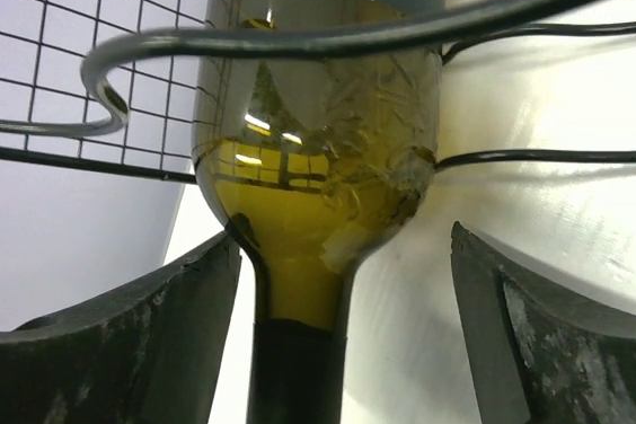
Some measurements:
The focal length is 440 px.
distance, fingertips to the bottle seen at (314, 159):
0.049 meters
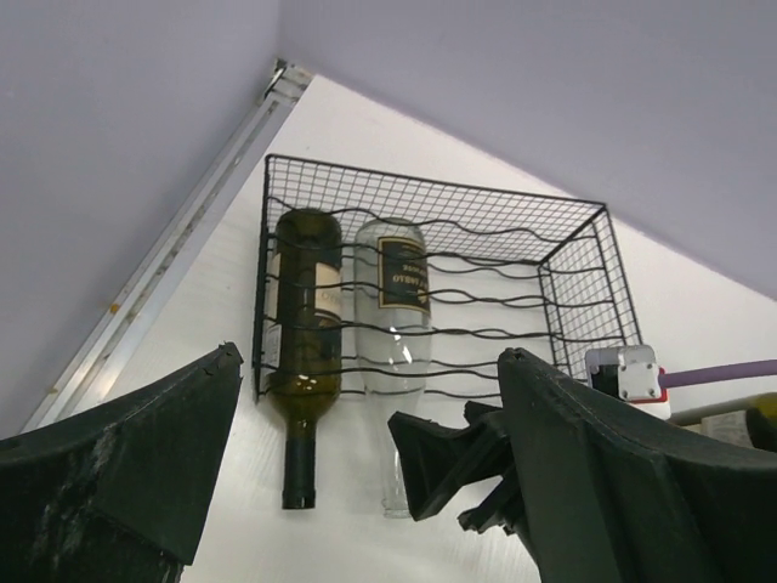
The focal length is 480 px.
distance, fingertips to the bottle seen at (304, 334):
0.306 meters
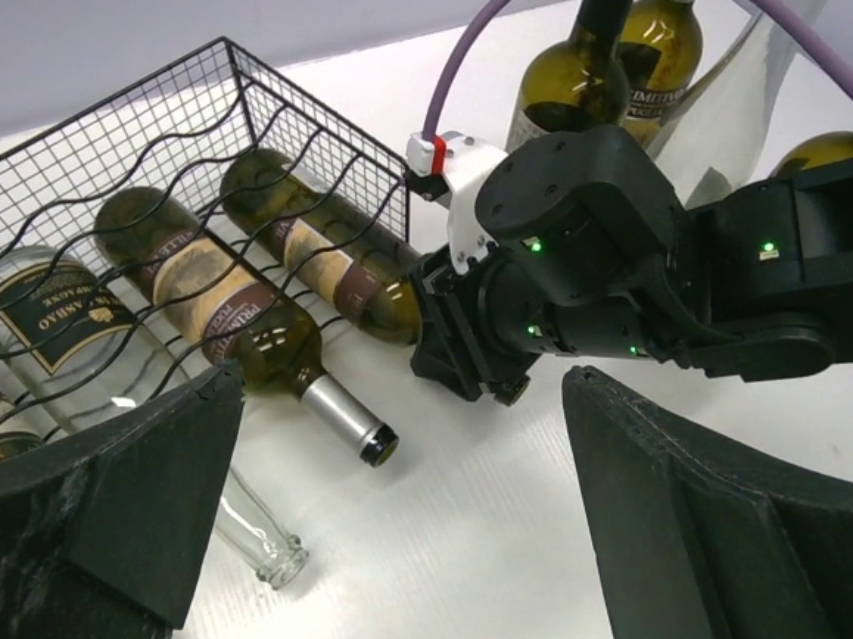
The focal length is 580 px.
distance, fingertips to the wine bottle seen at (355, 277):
0.278 meters
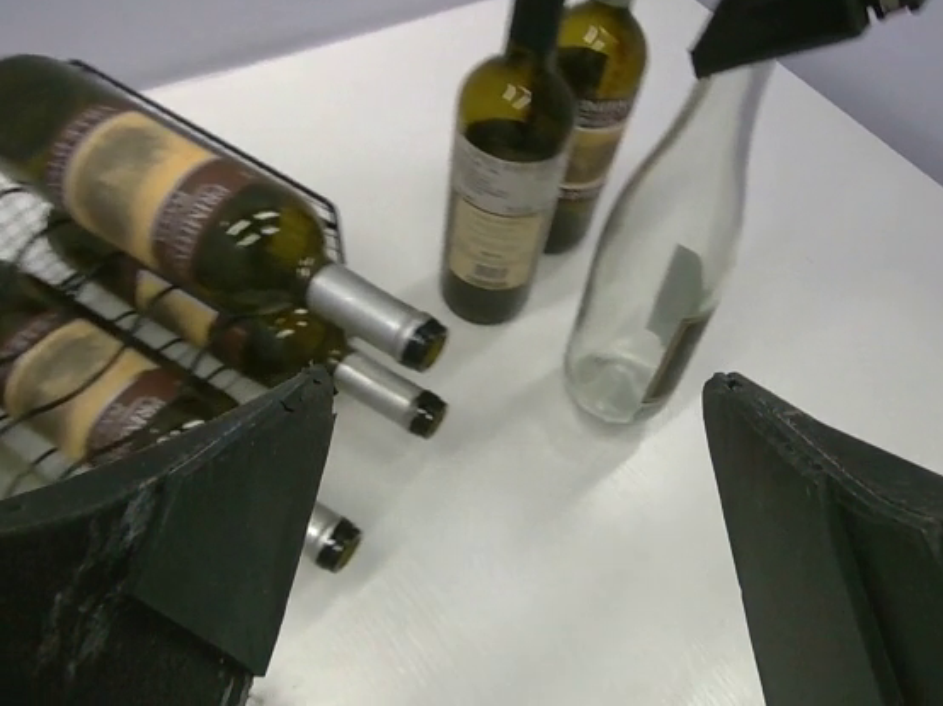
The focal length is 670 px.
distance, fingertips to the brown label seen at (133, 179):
0.282 meters
